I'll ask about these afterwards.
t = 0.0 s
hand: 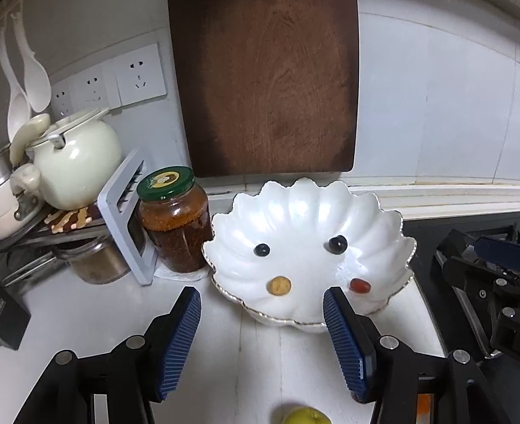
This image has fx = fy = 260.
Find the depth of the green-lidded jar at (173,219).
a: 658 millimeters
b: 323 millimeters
b: 323 millimeters
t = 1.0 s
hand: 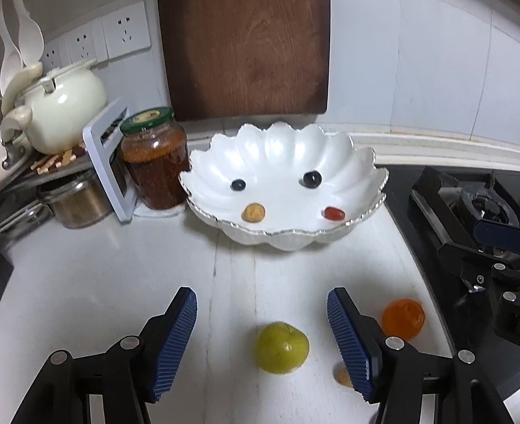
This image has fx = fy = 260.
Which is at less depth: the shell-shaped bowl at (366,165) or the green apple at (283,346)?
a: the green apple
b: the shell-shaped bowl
a: the green apple
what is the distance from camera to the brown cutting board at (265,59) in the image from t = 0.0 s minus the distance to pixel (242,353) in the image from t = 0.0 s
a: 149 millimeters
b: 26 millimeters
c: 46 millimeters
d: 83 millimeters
c: 46 millimeters
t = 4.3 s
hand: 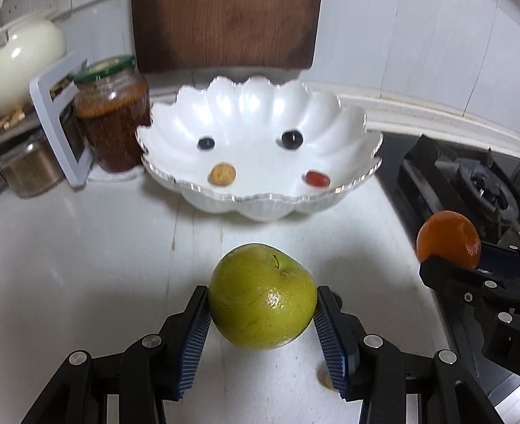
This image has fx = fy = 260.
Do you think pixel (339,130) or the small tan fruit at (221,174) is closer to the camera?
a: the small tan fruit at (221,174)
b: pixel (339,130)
a: the small tan fruit at (221,174)
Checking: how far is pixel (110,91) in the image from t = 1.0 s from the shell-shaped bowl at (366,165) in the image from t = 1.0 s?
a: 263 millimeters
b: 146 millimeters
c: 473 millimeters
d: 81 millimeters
c: 473 millimeters
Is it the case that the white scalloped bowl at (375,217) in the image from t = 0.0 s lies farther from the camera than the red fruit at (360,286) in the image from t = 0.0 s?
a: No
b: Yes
b: Yes
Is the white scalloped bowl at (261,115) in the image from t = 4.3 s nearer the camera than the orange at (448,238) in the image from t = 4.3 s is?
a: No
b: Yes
a: No
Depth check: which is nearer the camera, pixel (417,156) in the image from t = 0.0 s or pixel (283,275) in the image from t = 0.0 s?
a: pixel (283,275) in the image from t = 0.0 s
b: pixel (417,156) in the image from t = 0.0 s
a: pixel (283,275) in the image from t = 0.0 s
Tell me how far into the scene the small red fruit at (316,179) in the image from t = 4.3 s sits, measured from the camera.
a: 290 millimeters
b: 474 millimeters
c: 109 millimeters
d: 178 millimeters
a: 290 millimeters
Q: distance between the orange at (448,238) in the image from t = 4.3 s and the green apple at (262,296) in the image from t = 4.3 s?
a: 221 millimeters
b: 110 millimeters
b: 110 millimeters
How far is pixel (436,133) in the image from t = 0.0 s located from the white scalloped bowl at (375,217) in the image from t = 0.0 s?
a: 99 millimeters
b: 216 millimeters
b: 216 millimeters
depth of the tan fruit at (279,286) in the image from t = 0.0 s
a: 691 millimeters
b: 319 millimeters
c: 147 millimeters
b: 319 millimeters
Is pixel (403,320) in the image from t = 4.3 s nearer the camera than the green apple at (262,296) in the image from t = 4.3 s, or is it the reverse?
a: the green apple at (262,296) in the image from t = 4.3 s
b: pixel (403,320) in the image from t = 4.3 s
a: the green apple at (262,296) in the image from t = 4.3 s
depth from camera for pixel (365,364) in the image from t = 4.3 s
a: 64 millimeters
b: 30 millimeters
a: 64 millimeters
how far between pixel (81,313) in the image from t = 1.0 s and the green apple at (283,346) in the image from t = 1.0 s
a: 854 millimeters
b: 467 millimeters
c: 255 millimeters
c: 255 millimeters
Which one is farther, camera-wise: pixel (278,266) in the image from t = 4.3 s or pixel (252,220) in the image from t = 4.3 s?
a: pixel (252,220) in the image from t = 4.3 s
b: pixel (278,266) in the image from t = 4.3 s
a: pixel (252,220) in the image from t = 4.3 s
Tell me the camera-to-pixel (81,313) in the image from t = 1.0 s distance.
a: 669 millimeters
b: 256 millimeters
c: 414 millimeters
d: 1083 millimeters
b: 256 millimeters
